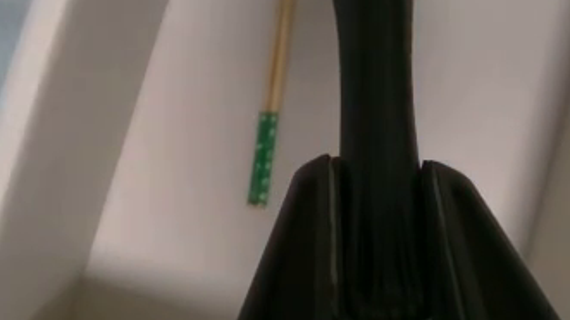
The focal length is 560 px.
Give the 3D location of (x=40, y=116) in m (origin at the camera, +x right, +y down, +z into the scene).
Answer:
(-0.135, -0.024, 0.331)

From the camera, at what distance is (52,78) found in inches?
13.06

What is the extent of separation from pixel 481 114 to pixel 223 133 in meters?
0.206

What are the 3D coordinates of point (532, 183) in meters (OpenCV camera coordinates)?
(0.195, 0.018, 0.427)

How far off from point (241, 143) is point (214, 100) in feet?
0.132

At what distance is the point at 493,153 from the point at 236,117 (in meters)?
0.206

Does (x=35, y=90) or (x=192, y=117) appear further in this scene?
(x=192, y=117)

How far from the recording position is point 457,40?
44.7cm

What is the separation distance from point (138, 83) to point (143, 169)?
0.066 m

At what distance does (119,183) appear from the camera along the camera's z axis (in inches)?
17.73

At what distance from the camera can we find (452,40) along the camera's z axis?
448mm

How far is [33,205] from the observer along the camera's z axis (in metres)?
0.351

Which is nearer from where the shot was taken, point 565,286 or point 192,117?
point 565,286

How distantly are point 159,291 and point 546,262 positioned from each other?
287mm

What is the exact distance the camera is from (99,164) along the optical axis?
420 mm

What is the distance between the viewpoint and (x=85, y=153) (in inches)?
15.56

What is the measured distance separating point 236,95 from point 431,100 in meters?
0.155

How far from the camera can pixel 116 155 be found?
44.5cm

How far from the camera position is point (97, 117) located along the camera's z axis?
15.64 inches

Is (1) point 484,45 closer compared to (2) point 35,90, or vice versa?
(2) point 35,90

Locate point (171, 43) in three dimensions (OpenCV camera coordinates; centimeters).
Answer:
(-8.7, -9.0, 45.7)
